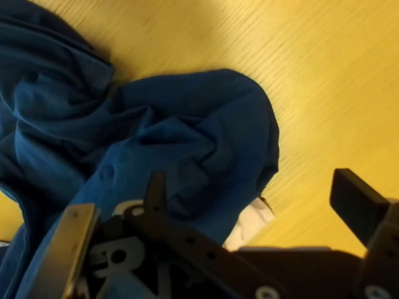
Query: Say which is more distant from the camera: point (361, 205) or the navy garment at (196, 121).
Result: The navy garment at (196, 121).
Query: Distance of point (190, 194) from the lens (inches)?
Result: Approximately 10.8 inches.
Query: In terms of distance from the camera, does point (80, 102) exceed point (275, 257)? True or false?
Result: True.
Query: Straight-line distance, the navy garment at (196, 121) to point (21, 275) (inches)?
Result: Approximately 9.0 inches.
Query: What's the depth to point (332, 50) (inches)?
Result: Approximately 12.0 inches.
